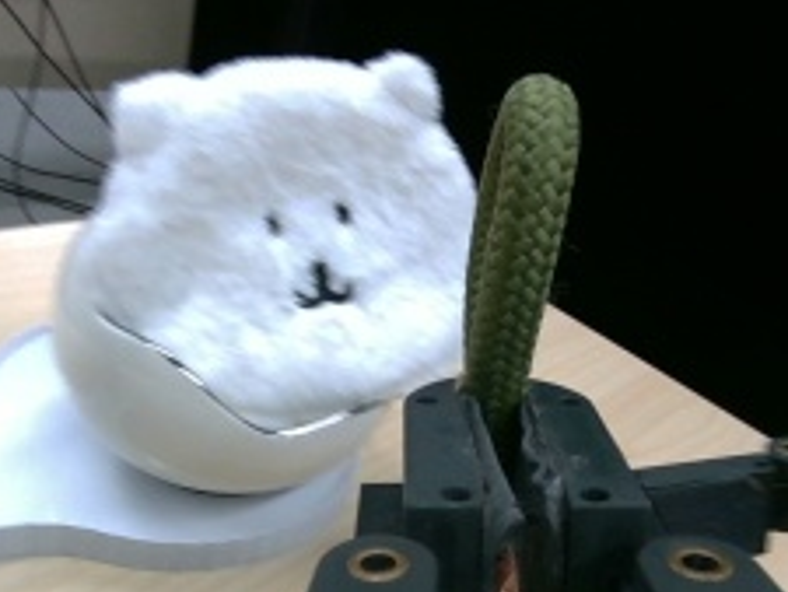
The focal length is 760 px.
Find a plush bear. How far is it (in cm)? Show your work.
Position in the image: (274, 239)
Endpoints: (265, 57), (274, 428)
Apparent size = √((274 − 265)² + (428 − 57)²) = 371 px
Physical size ≈ 12.7 cm
Depth = focal length × physical size ÷ apparent size = 760 × 12.7 ÷ 371 = 26.0 cm
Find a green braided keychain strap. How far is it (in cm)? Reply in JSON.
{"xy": [537, 127], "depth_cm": 8.9}
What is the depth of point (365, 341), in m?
0.28
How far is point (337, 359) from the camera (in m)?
0.27
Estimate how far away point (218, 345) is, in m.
0.26
